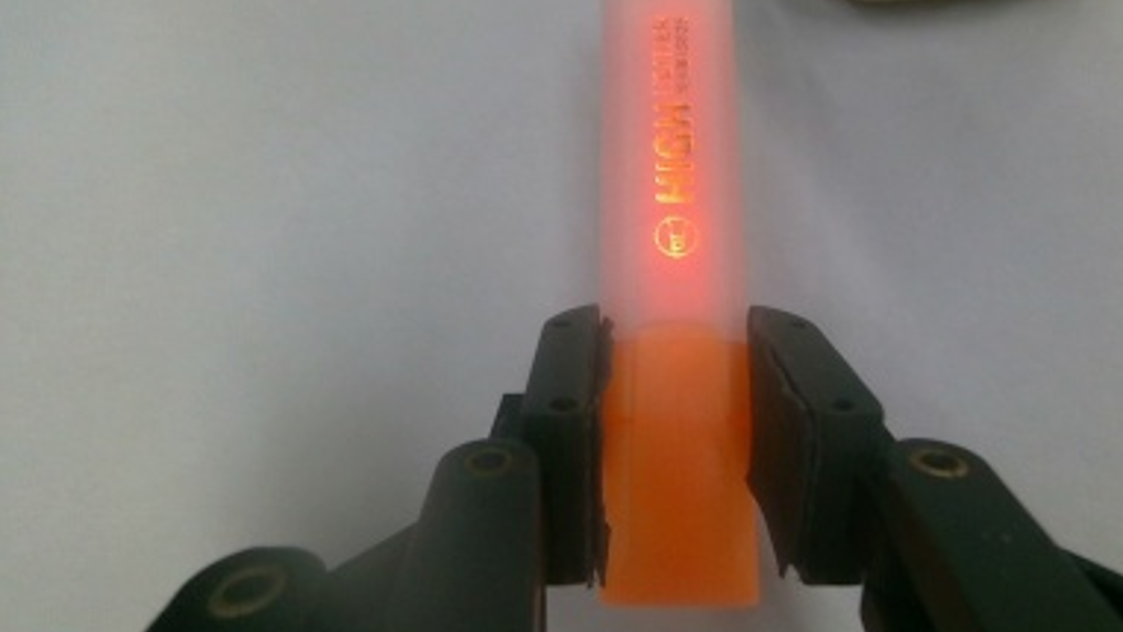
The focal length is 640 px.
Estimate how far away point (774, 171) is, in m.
0.15
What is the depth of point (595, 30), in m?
0.16
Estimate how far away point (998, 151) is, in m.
0.14
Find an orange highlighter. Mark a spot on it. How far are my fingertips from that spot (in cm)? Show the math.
Where the fingertips would meet: pixel (666, 356), depth ≈ 11.2 cm
Orange highlighter: pixel (680, 512), depth ≈ 8.0 cm
Ahead = object depth - fingertip depth = 8.0 - 11.2 = -3.2 cm
Right of the fingertips ≈ -0.1 cm
Down from the fingertips ≈ 1.8 cm
Total distance = √(ahead² + right² + down²) = √((-3.2)² + (-0.1)² + 1.8²) = 3.7 cm
